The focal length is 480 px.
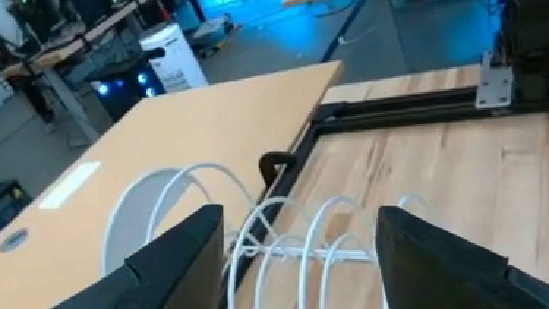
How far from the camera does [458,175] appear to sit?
0.68 metres

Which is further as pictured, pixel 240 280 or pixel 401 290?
pixel 240 280

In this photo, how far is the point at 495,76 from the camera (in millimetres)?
801

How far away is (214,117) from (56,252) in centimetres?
49.3

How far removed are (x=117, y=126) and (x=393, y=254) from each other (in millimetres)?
1456

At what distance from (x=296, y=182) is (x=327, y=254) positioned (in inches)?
7.90

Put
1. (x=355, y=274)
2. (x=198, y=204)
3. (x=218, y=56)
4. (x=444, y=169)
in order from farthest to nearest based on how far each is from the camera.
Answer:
(x=218, y=56) → (x=198, y=204) → (x=444, y=169) → (x=355, y=274)

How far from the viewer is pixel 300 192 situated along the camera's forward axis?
795mm

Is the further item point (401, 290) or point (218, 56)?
point (218, 56)

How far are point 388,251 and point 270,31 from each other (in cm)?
433.4

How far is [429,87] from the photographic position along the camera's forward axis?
90.9 centimetres

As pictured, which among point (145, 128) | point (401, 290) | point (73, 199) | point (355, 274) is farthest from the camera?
point (145, 128)

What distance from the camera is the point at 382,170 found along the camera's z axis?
2.491 feet

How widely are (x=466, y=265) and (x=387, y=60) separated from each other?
2981 millimetres

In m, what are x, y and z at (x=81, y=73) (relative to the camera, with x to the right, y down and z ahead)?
(-1.530, -0.637, 3.674)

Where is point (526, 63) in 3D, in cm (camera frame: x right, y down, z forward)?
(36.6, -13.3, 69.9)

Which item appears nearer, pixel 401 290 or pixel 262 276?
pixel 401 290

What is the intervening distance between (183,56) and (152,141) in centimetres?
67.3

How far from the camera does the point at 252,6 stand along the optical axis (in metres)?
4.88

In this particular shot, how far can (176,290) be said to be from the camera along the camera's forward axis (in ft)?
0.22

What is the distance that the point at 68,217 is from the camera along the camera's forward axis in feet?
3.54

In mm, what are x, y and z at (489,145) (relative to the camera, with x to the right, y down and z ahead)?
(316, -13, 708)

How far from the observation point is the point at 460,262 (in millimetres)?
76
